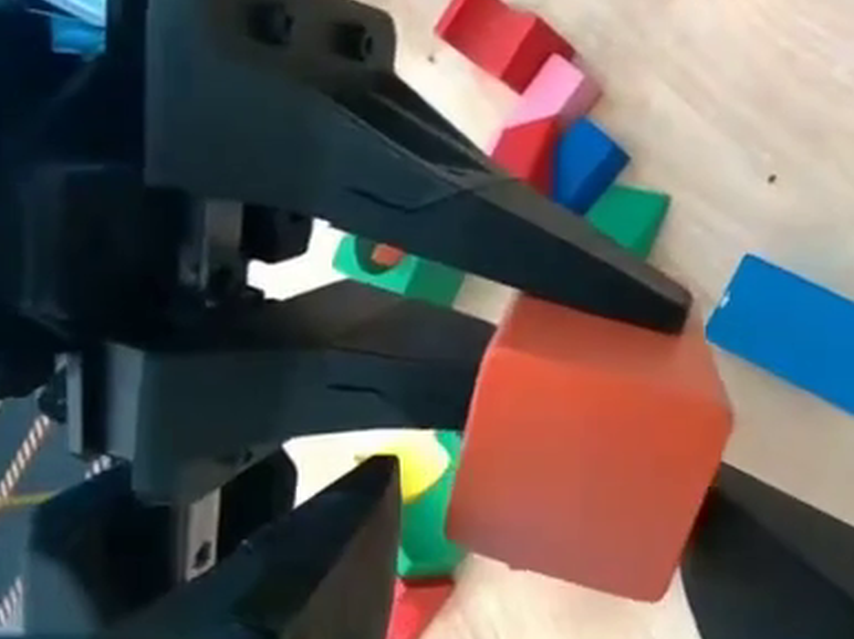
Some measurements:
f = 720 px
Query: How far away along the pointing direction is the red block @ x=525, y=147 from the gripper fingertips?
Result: 21.4 centimetres.
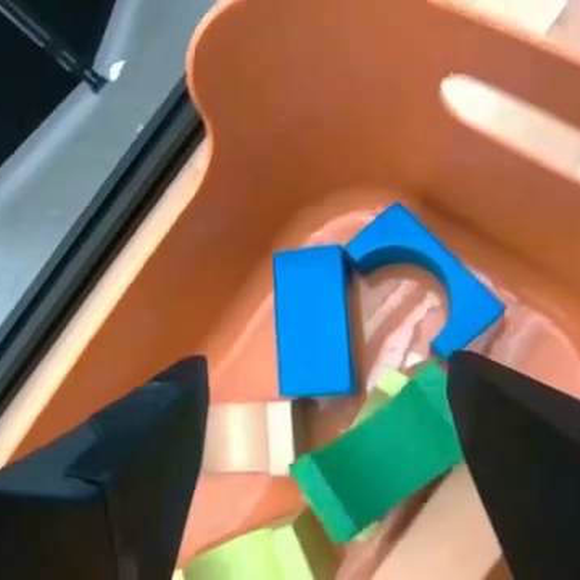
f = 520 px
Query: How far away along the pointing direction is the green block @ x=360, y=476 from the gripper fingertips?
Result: 4.7 centimetres.
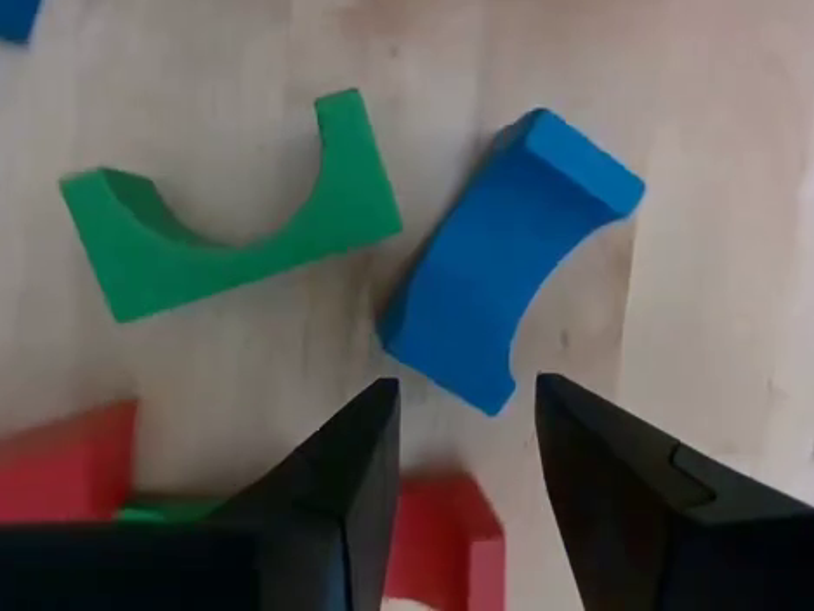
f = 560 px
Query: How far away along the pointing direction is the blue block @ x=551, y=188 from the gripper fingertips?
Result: 2.6 centimetres.
